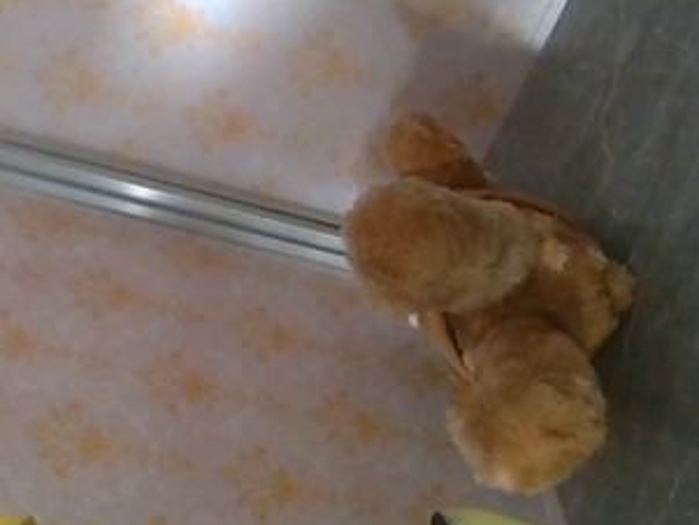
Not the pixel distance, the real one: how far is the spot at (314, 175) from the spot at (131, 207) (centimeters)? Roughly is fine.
Just about 16 cm.
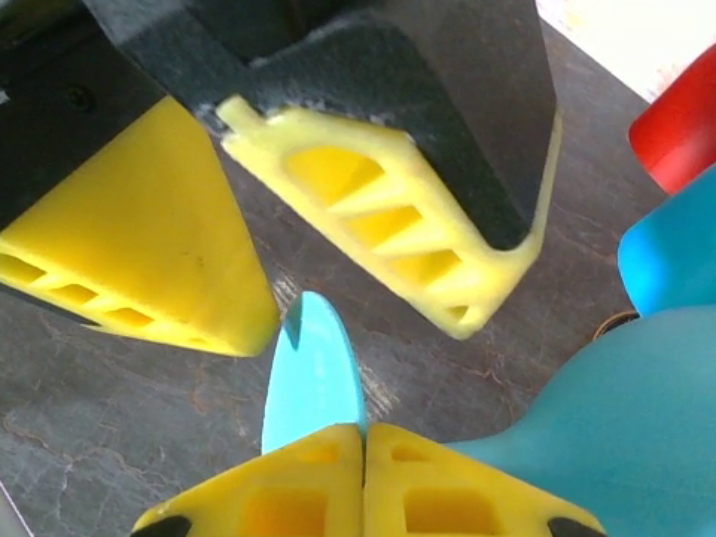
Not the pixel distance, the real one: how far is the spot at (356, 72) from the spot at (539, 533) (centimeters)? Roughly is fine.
Just about 5 cm.
